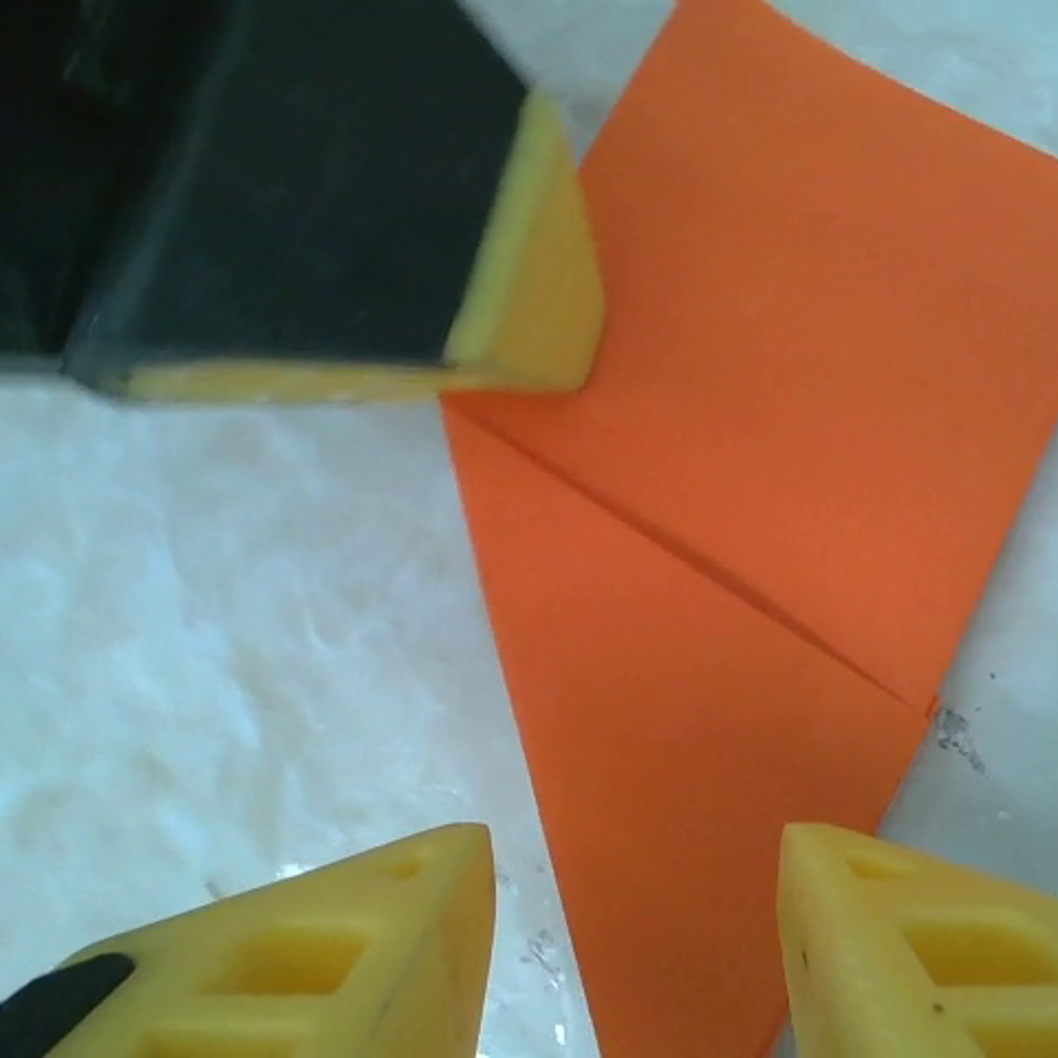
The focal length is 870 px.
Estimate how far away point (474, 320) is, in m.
0.09
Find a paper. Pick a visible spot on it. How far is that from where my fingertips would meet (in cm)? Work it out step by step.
Where the fingertips would meet: at (639, 865), depth ≈ 9.3 cm
Paper: at (812, 441), depth ≈ 15.0 cm
Forward = object depth - fingertip depth = 15.0 - 9.3 = 5.7 cm
Right of the fingertips ≈ 3.0 cm
Down from the fingertips ≈ -5.2 cm
Total distance = sqrt(forward^2 + right^2 + down^2) = sqrt(5.7^2 + 3.0^2 + (-5.2)^2) = 8.3 cm
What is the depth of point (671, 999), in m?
0.14
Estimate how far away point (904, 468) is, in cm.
15.0
